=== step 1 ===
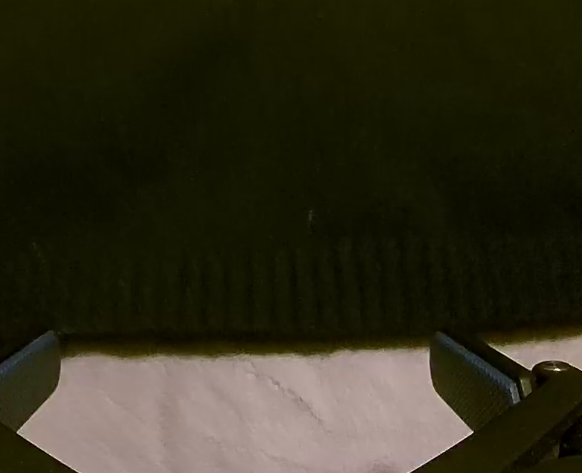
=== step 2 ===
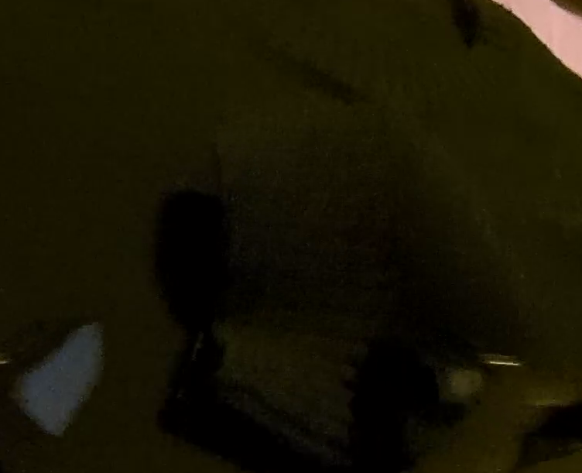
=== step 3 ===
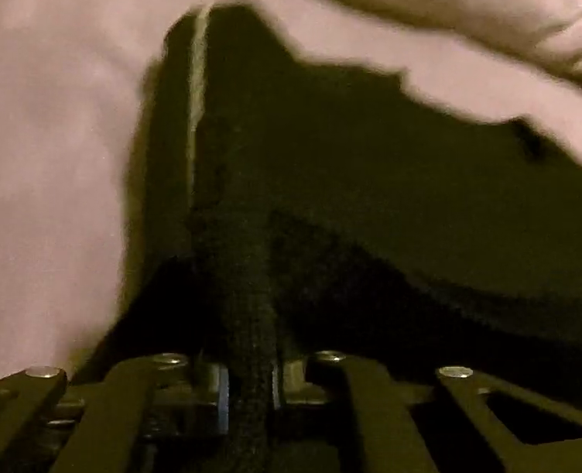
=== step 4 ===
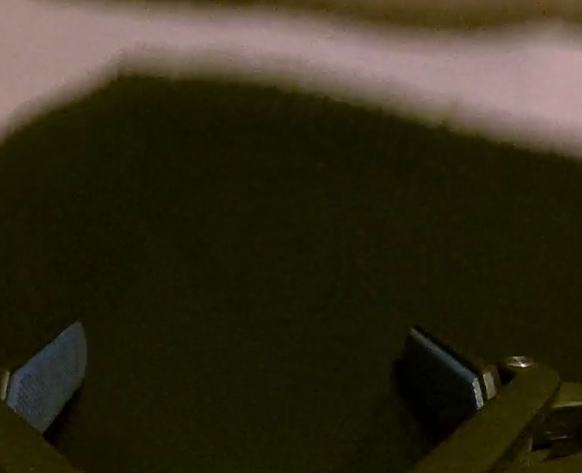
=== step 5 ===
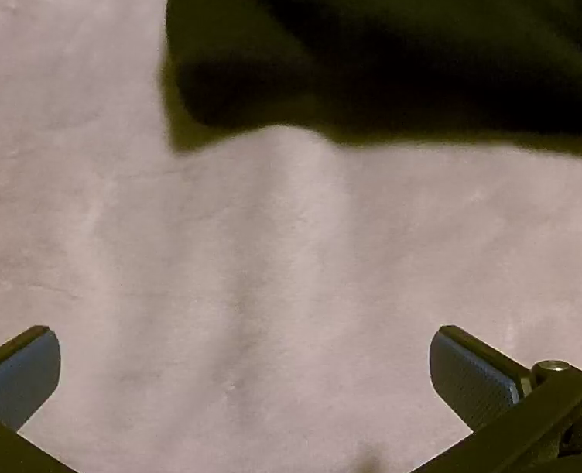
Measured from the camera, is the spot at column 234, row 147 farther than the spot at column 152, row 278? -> Yes.
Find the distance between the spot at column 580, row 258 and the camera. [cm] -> Maybe 24.3cm.
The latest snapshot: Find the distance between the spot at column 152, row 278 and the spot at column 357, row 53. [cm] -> The distance is about 12.9cm.
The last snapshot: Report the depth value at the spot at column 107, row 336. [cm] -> Depth: 20.7cm.
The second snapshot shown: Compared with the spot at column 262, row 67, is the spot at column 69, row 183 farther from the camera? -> No.
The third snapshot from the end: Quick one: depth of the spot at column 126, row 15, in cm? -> About 38.3cm.
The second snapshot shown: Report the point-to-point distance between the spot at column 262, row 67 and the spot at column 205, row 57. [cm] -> Straight line: 2.3cm.
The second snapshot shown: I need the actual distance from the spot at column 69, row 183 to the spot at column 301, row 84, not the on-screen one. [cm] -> Estimated: 9.6cm.
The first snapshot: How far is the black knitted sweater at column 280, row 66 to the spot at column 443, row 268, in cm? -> My estimate is 11.9cm.
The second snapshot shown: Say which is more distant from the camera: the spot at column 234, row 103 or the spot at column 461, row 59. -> The spot at column 461, row 59, it's more distant.
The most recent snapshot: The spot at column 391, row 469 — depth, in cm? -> 19.1cm from the camera.
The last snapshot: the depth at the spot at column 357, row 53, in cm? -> That's 24.0cm.
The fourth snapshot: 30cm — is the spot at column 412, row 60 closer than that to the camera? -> No.
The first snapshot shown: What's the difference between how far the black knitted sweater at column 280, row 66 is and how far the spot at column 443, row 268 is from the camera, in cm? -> Depth difference is 4.3cm.
